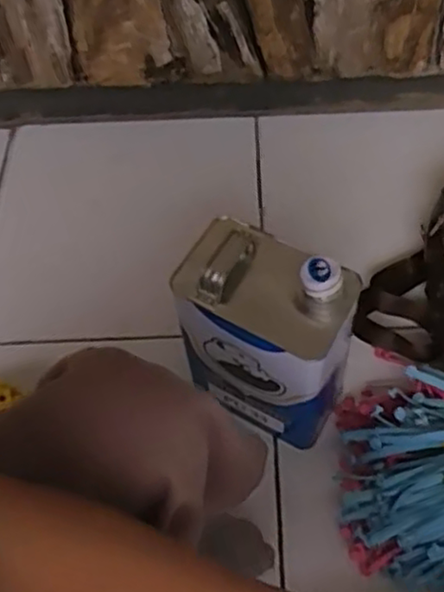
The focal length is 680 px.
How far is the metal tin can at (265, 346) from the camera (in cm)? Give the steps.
Edges: (169, 281), (348, 357)
Actual span: about 21.4 cm
Apparent span = sqrt((348 - 169)^2 + (357 - 281)^2) = 194 px
Distance = focal length * actual span / apparent span = 680 * 21.4 / 194 = 75.0 cm
